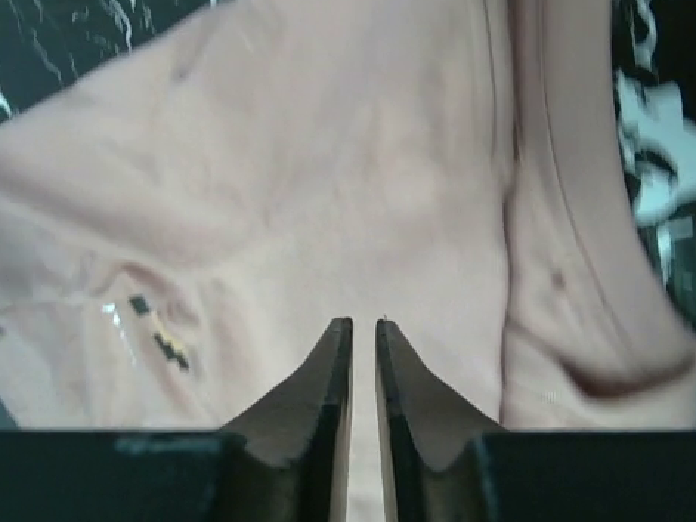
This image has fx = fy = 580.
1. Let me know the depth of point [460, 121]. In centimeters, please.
About 18.6 centimeters
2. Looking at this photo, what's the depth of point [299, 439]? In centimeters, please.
About 7.6 centimeters
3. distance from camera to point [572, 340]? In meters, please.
About 0.195 meters
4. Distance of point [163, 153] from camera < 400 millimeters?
Yes
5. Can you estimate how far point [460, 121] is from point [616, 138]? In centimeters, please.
About 4.8 centimeters
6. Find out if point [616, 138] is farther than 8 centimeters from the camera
Yes
